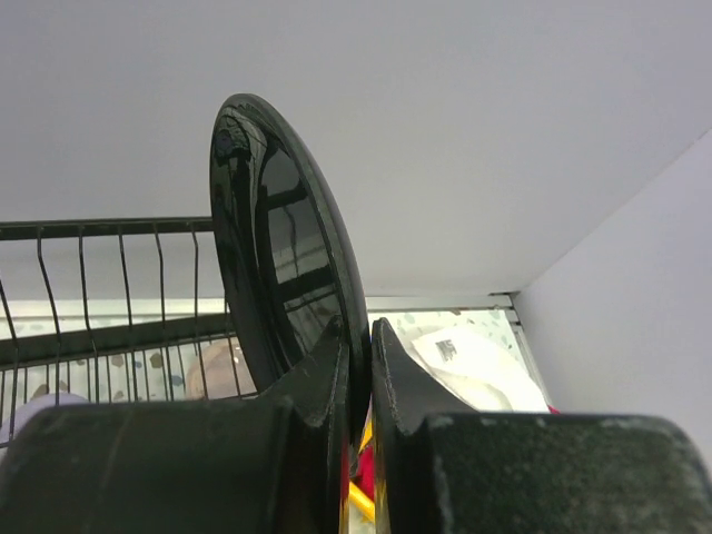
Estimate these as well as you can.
The point at (596, 92) or the point at (225, 156), which one's closer?
A) the point at (596, 92)
B) the point at (225, 156)
Answer: B
How far off is the point at (451, 152) from whoever took this picture?
A) 24.5 cm
B) 79.1 cm
C) 44.0 cm
Answer: C
The point at (523, 353) is how far from the camera?
A) 142.9 cm
B) 72.2 cm
C) 36.4 cm
D) 282.9 cm
Answer: B
Give me the range from the camera to the point at (158, 184).
A) 79.1 cm
B) 39.0 cm
Answer: B
Kindly provide the distance between the point at (523, 353) and the point at (158, 184).
A) 59.5 cm
B) 34.9 cm
C) 101.6 cm
D) 20.5 cm
Answer: A
From the camera, how far is the point at (383, 126)?
A) 39.2 cm
B) 73.9 cm
Answer: A
How distant is the point at (383, 126) from the point at (596, 92)?
A) 10.8 cm
B) 5.5 cm
C) 2.8 cm
D) 20.9 cm
Answer: D
